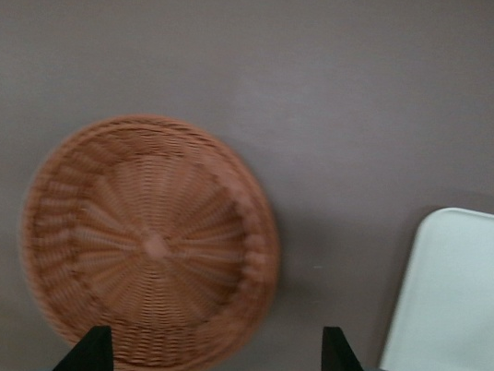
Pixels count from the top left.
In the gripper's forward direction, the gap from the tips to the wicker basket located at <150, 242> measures 26.7 cm.
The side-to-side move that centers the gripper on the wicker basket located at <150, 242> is 10.2 cm left.
